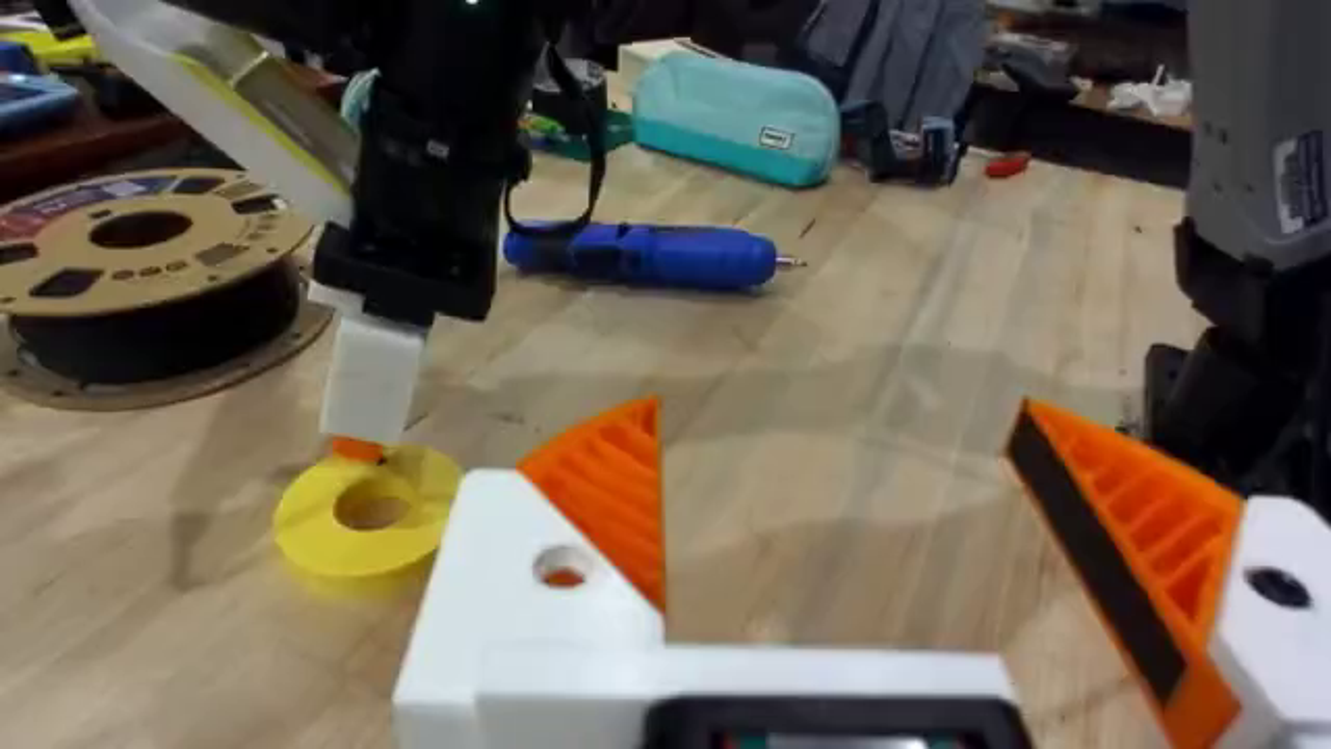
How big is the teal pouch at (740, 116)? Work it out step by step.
Actual span ~ 22.4 cm
Opposite edges: (637, 90), (839, 141)
Span in the image = sqrt((839 - 637)**2 + (141 - 90)**2) = 208 px
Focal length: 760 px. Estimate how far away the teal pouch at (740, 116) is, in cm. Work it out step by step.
Depth = focal length * actual span / span in the image = 760 * 22.4 / 208 = 81.8 cm
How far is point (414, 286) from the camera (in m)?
0.284
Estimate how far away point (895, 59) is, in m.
1.736
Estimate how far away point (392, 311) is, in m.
0.291
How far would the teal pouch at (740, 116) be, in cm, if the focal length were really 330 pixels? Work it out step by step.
Depth = focal length * actual span / span in the image = 330 * 22.4 / 208 = 35.5 cm
